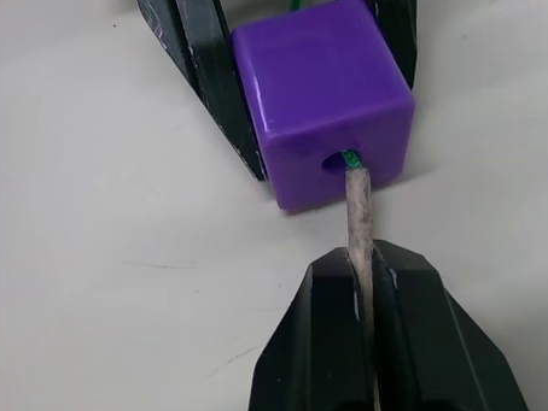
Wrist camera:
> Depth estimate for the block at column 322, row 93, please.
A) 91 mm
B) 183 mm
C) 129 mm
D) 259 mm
A)
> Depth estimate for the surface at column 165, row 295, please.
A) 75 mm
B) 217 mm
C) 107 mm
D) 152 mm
C)
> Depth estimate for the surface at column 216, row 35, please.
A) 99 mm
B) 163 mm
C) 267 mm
A)
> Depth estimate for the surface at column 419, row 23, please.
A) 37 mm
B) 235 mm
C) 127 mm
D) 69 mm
C)
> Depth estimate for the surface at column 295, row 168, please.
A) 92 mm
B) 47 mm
A)
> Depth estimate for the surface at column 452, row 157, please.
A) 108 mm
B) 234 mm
A)
